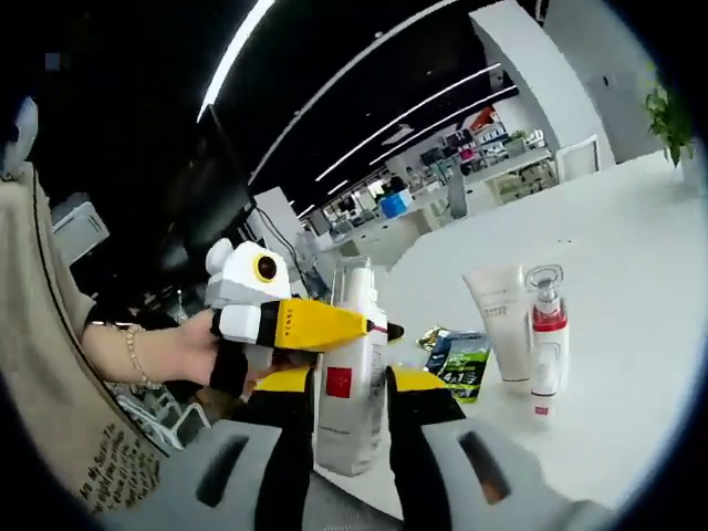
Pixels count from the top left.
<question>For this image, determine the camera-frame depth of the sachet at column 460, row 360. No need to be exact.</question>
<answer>around 0.3 metres</answer>
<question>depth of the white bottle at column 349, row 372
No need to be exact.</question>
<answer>around 0.1 metres</answer>
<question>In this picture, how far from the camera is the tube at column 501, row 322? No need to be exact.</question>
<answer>around 0.2 metres</answer>
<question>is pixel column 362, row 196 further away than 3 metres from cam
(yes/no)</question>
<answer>yes</answer>
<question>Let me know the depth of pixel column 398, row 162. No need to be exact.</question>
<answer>around 5.3 metres</answer>
